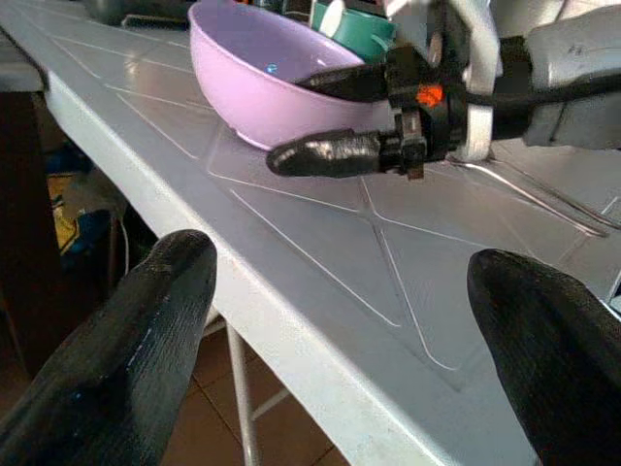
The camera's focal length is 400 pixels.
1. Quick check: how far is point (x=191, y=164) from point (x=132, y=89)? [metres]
Close to 0.139 metres.
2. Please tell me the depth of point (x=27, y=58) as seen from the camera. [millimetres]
Maybe 362 millimetres.
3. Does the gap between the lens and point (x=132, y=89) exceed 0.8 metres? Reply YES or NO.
NO.
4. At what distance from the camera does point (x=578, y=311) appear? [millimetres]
I'd say 69 millimetres.
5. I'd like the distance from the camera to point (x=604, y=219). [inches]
That's 13.7 inches.
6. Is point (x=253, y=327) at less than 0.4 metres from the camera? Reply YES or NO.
YES.
